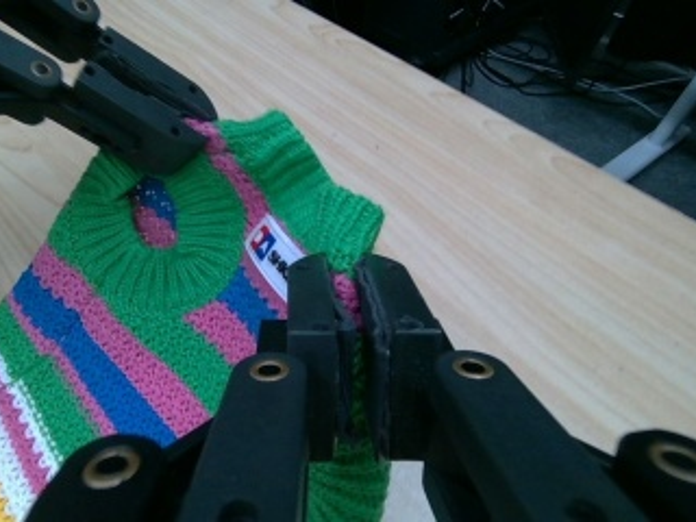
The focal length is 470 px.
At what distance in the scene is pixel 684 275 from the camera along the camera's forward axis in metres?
0.247

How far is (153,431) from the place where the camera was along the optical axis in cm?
14.1

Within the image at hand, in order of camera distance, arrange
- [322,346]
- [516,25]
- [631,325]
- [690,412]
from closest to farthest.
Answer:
1. [322,346]
2. [690,412]
3. [631,325]
4. [516,25]

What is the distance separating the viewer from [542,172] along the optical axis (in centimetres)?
28.7

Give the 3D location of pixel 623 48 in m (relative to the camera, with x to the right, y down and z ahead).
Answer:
(0.805, -0.625, 1.465)

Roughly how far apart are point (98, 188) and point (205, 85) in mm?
173

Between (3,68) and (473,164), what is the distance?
9.29 inches

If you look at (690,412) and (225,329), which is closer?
(225,329)

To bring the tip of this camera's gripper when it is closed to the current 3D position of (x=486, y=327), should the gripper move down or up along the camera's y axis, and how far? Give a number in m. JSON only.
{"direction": "down", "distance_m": 0.023}

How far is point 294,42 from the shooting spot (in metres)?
0.358

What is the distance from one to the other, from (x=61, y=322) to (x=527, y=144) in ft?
0.894

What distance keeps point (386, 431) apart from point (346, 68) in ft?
1.017

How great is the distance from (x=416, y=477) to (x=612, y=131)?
4.984 ft

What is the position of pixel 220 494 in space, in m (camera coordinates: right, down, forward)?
(-0.013, 0.024, 0.046)

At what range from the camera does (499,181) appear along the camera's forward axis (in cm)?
27.7

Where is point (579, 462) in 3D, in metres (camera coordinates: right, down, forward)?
(0.025, 0.022, 0.054)

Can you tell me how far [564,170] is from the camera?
11.40 inches

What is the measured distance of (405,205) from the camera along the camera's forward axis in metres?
0.258

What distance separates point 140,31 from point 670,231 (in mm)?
379

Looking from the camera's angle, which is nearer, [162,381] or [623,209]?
[162,381]

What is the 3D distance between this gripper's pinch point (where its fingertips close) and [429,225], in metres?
0.146

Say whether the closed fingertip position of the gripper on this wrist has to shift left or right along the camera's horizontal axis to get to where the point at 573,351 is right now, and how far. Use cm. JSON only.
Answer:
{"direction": "right", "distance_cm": 9.8}

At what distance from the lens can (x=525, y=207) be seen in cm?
26.6

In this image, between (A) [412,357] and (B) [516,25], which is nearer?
(A) [412,357]

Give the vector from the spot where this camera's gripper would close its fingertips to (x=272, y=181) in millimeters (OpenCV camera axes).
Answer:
(-22, -32, 37)

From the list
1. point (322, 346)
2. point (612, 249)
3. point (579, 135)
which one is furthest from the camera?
point (579, 135)

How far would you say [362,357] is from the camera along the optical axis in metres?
0.089
